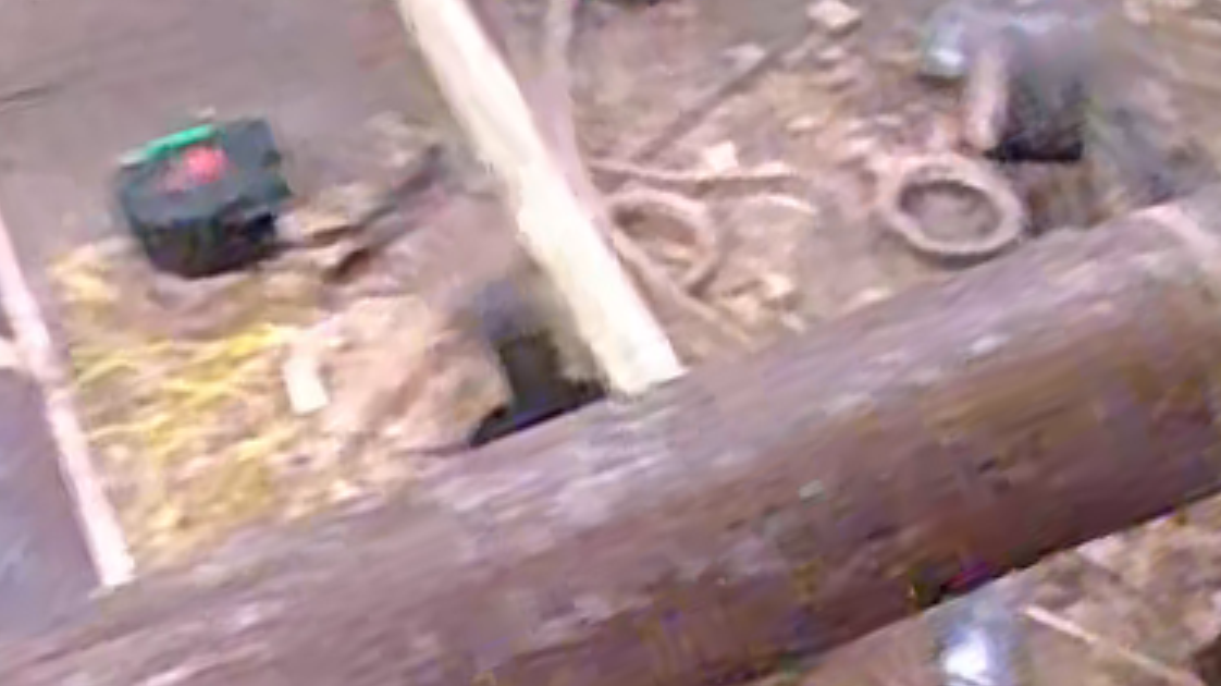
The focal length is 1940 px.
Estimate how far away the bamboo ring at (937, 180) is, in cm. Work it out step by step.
Opposite edges: (873, 211), (1027, 211)
Real size ≈ 8.0 cm
Size in pixels = 1027 − 873 = 154 px
Depth = focal length × real size ÷ size in pixels = 1940 × 8.0 ÷ 154 = 100.8 cm
